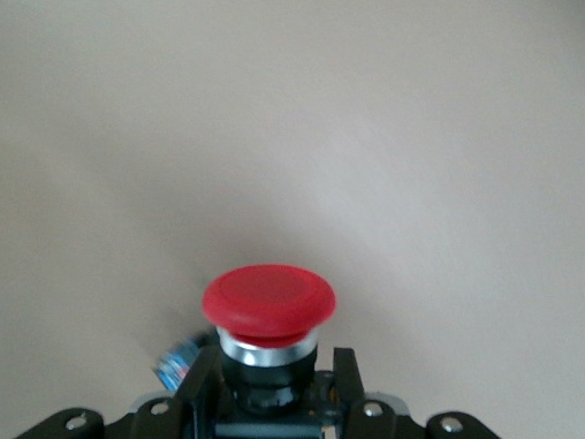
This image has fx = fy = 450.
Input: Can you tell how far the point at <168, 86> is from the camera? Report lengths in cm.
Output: 36.1
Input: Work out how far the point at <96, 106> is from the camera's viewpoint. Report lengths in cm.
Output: 36.7
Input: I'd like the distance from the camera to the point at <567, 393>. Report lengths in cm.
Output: 34.3
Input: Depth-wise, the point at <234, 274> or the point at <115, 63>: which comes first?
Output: point at <234, 274>
